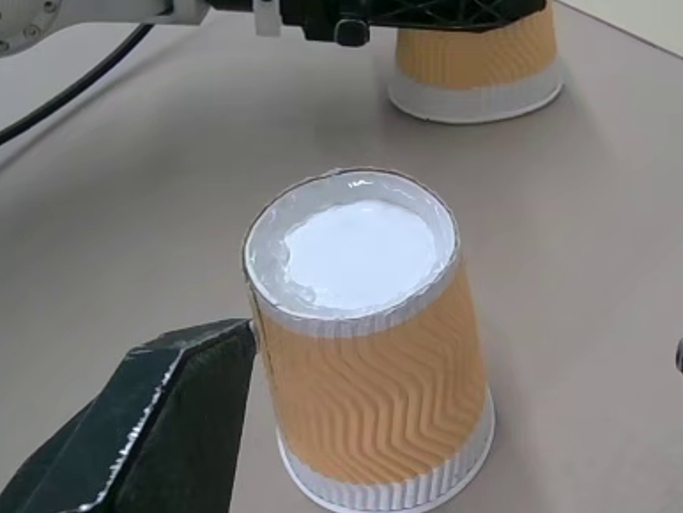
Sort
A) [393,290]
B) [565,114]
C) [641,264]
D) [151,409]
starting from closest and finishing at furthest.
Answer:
1. [151,409]
2. [393,290]
3. [641,264]
4. [565,114]

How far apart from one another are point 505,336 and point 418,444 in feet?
0.28

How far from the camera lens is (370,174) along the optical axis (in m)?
0.20

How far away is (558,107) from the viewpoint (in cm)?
35.7

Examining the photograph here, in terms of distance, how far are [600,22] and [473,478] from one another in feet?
1.00

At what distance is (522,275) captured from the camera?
0.28m

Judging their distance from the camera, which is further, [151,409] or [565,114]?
[565,114]

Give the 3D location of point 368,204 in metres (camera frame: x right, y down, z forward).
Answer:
(0.008, -0.014, 0.194)

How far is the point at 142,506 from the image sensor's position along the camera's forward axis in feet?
0.21

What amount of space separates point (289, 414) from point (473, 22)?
18.8cm

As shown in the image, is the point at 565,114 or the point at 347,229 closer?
the point at 347,229

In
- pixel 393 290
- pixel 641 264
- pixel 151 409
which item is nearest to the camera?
pixel 151 409

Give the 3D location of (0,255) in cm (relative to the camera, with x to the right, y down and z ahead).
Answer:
(-15.4, 0.0, 33.4)

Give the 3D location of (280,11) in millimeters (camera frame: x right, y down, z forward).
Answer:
(-24, -101, 298)

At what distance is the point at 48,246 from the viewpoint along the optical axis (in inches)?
13.13

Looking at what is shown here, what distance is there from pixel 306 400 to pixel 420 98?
200 mm

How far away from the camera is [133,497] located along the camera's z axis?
6.1 cm

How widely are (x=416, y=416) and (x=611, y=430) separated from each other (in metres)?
0.08

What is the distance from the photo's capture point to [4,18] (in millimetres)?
286

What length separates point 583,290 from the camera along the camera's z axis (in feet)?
0.88

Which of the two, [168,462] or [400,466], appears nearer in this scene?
[168,462]

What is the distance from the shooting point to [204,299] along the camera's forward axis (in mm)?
296

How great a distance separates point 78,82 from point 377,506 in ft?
1.00
